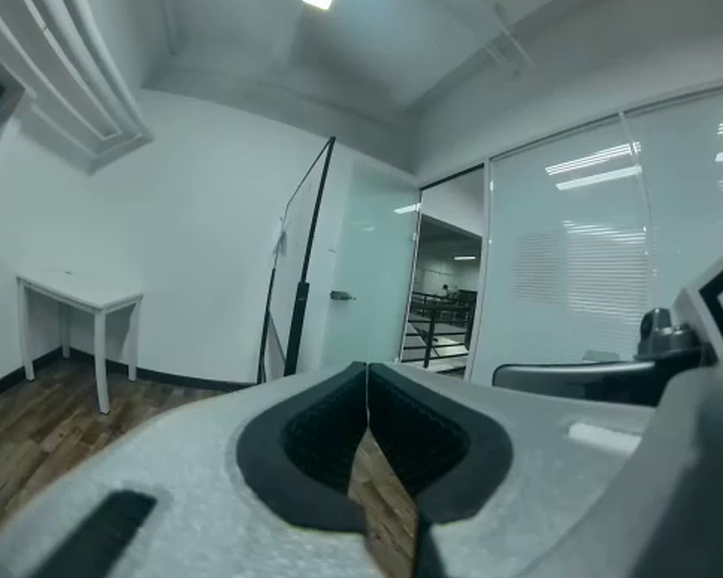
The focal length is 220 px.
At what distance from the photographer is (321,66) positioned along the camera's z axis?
1776 mm

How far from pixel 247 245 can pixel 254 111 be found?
132.1 centimetres

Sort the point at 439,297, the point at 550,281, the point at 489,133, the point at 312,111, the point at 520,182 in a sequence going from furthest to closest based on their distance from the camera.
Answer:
the point at 439,297, the point at 312,111, the point at 489,133, the point at 520,182, the point at 550,281

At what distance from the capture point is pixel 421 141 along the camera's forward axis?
7.827ft

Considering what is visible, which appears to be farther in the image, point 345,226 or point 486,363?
point 345,226

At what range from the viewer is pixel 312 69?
1.780 m

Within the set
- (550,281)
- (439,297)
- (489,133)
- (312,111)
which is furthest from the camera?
(439,297)

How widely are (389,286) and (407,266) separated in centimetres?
30.1

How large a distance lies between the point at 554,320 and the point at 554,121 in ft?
4.787

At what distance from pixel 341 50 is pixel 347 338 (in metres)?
2.996

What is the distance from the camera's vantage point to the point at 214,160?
5.055 feet

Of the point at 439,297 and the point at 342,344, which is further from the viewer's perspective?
the point at 439,297

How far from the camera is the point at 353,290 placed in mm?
2169

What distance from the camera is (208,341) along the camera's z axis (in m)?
1.724

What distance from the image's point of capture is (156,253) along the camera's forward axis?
4.801ft

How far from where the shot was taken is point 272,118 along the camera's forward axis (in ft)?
5.535

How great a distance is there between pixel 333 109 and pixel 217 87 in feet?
4.066

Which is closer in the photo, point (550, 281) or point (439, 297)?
point (550, 281)

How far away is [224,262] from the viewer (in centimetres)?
170.5

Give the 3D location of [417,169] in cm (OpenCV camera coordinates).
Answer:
(68.4, -143.9, 243.7)

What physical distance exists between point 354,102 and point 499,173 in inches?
71.14

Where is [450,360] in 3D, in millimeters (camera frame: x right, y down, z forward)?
(1353, 1132, 3327)

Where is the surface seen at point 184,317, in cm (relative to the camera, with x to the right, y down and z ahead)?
(-146.5, 27.8, 162.2)
